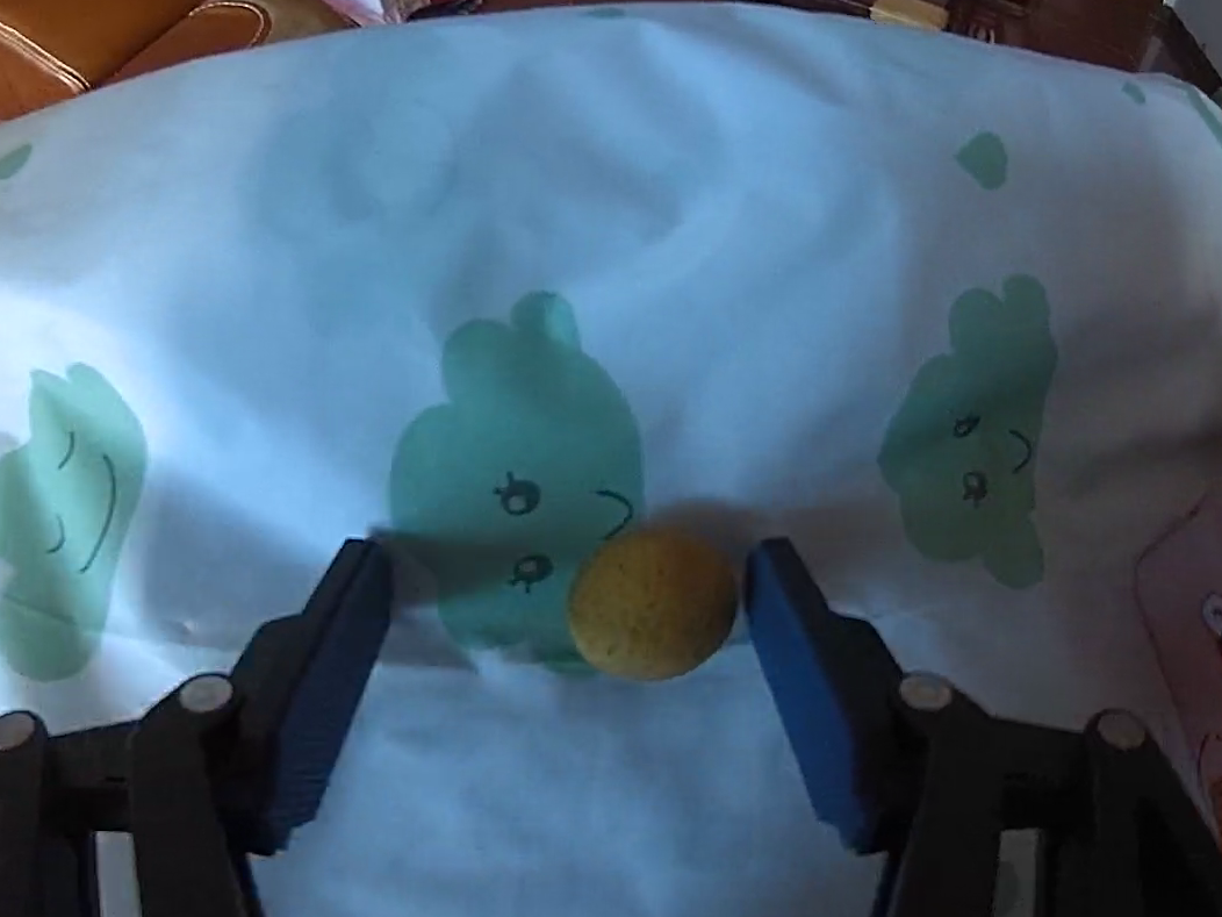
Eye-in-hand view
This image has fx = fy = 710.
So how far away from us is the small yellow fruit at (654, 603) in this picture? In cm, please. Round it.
Roughly 11 cm.

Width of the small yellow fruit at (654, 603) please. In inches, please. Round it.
1 in

